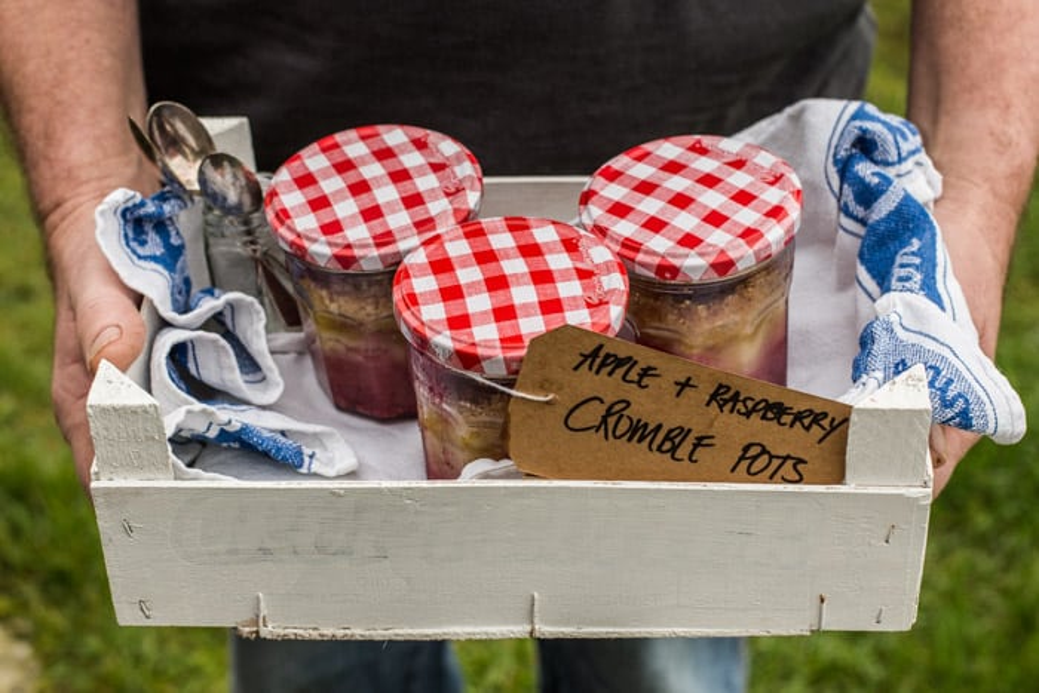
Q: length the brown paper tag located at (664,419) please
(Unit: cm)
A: around 11.1 centimetres
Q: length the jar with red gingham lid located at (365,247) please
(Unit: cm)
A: around 10.6 centimetres
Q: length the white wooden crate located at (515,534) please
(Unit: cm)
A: around 28.1 centimetres
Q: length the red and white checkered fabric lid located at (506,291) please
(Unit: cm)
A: around 8.1 centimetres
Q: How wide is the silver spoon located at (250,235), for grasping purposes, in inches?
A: around 1.0 inches
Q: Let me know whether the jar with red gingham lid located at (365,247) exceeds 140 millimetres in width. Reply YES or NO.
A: NO
